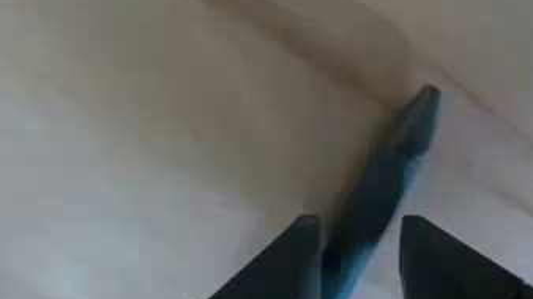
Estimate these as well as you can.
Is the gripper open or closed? The gripper looks open, with a gap between its two fingers.
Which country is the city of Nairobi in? Kenya
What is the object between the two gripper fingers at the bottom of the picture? A dark, pen-like stick
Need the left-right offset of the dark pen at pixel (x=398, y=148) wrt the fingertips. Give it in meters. right 0.007
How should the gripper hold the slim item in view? Gently, around its middle
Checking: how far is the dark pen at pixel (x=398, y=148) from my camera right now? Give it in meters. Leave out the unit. 0.105
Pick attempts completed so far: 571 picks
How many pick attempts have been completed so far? 571 picks
